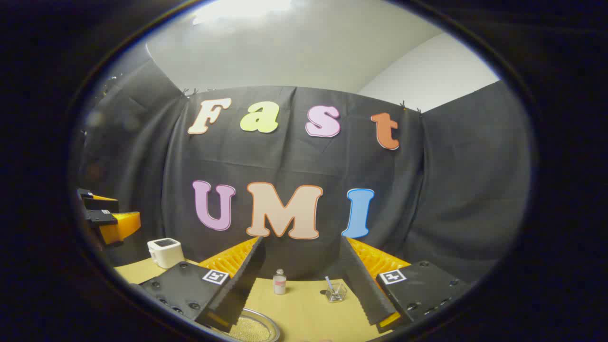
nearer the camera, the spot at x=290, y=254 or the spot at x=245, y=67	The spot at x=290, y=254.
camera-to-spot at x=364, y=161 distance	79.3 centimetres.
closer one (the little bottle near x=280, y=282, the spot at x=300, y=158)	The little bottle near x=280, y=282.
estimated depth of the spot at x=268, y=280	66.3 centimetres.
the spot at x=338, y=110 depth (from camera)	85.0 centimetres.
